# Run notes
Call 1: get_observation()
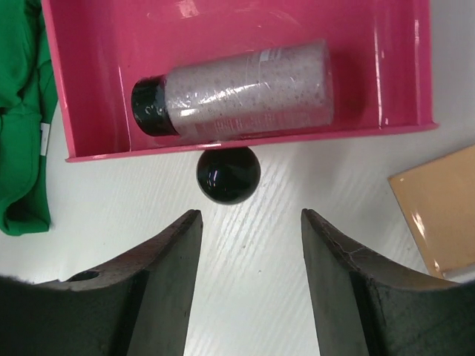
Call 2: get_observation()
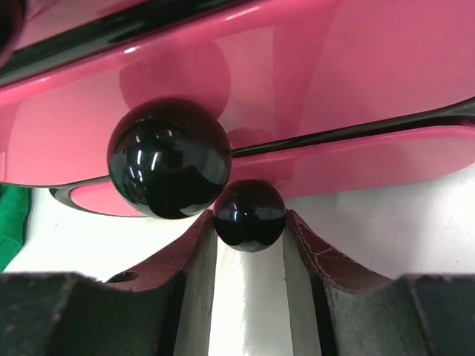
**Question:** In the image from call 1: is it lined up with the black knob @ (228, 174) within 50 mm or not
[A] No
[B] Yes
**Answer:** [B] Yes

